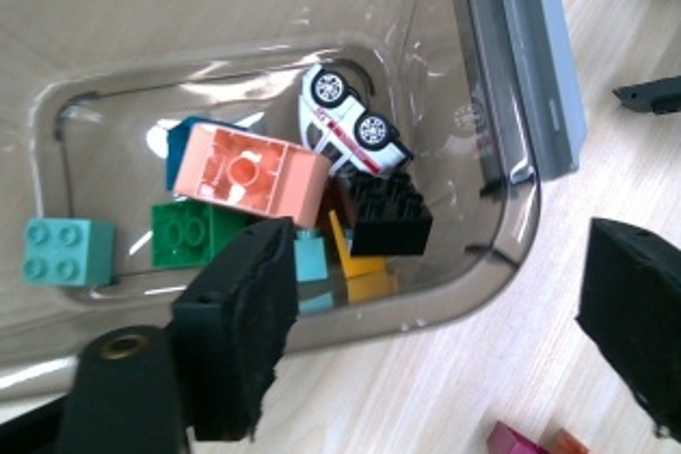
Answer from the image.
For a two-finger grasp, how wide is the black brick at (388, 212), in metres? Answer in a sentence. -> The real width of the black brick at (388, 212) is roughly 0.030 metres.
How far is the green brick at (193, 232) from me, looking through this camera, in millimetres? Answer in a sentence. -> Relative to the camera, the green brick at (193, 232) sits at a depth of 226 millimetres.
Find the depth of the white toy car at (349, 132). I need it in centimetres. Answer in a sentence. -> The range from the camera to the white toy car at (349, 132) is 21.4 centimetres.
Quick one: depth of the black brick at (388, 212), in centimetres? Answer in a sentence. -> The range from the camera to the black brick at (388, 212) is 18.9 centimetres.
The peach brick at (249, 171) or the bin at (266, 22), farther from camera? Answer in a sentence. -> Out of the peach brick at (249, 171) and the bin at (266, 22), the one further from the camera is the bin.
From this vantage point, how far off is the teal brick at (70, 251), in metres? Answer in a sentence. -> The distance between the lens and the teal brick at (70, 251) is 0.222 metres.
